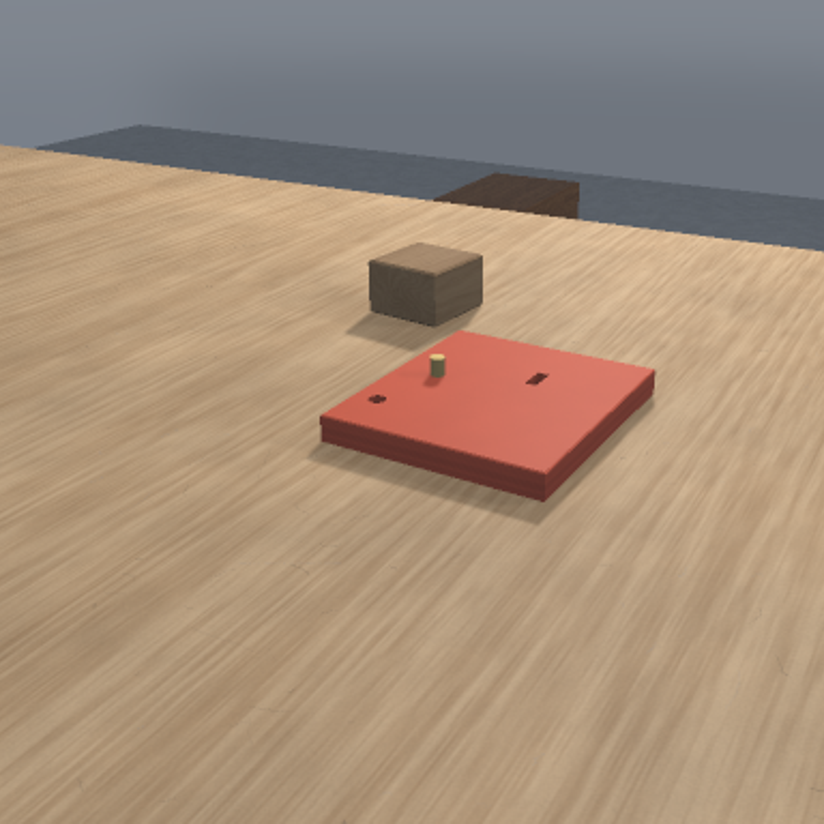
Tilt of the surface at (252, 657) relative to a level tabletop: 0°
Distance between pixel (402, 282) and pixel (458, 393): 101 millimeters
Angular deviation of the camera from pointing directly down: 65°
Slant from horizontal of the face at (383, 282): 90°
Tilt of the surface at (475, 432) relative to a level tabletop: 0°
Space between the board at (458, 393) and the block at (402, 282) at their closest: 29 millimeters
